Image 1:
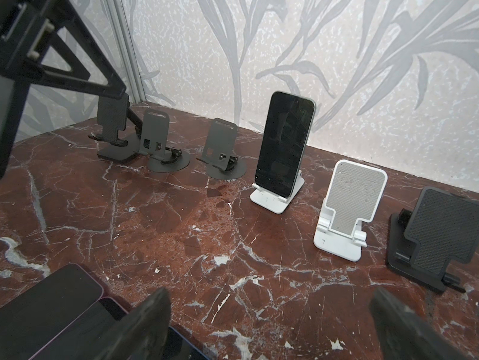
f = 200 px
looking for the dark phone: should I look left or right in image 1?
left
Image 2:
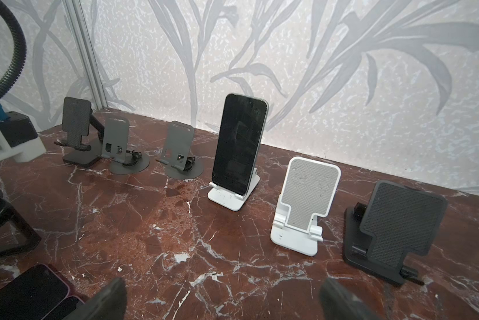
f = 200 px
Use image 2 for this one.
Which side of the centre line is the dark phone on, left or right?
left
